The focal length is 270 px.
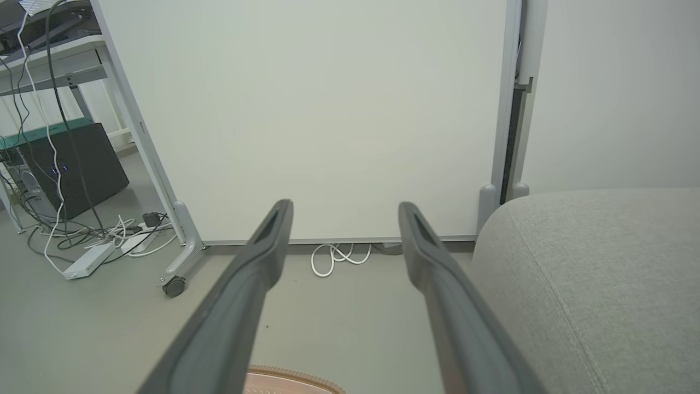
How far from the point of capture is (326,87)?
0.66 meters

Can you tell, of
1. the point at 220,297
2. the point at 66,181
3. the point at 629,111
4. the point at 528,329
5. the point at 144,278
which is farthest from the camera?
the point at 66,181

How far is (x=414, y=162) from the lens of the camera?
71.6cm

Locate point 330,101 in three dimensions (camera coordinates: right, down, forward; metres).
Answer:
(-0.042, -0.238, 0.673)

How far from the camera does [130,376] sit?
61.2 cm

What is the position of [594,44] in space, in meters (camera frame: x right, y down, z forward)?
(0.521, -0.319, 0.531)

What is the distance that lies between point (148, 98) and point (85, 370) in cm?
73.4

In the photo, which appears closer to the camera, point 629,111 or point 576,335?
point 576,335

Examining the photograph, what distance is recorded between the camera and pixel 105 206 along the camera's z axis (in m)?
1.69

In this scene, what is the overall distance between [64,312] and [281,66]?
3.468ft

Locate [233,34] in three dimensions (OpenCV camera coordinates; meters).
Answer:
(-0.274, -0.388, 0.633)

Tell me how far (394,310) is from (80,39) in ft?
3.89

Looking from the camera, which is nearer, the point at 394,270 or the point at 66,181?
the point at 394,270

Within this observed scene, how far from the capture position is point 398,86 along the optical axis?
63.4cm

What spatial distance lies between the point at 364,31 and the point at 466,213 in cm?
54.6

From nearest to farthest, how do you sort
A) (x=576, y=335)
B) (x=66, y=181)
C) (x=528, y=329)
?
1. (x=576, y=335)
2. (x=528, y=329)
3. (x=66, y=181)

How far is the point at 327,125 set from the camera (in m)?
0.70

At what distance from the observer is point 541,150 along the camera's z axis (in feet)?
2.14

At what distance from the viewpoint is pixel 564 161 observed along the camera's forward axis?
2.158 feet

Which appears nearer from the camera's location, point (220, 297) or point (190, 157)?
point (220, 297)

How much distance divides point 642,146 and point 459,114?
1.476 ft

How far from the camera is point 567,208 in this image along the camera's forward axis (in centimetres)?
38.0

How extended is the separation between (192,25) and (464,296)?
0.83 m
